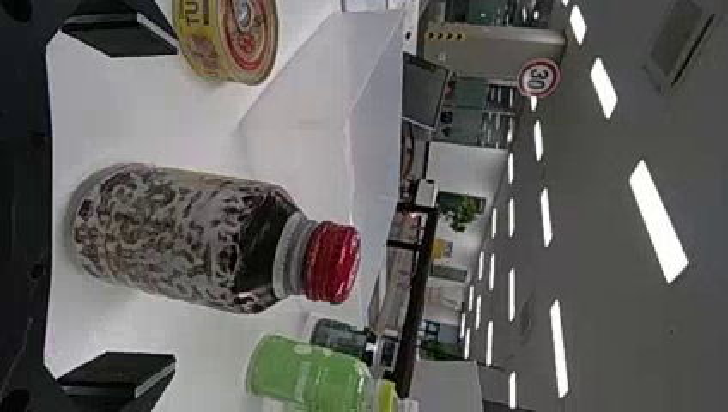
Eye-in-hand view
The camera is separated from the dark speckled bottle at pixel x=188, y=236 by 16cm.
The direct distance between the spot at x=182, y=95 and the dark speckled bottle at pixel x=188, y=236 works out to 13cm.
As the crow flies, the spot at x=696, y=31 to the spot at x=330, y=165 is 407cm.
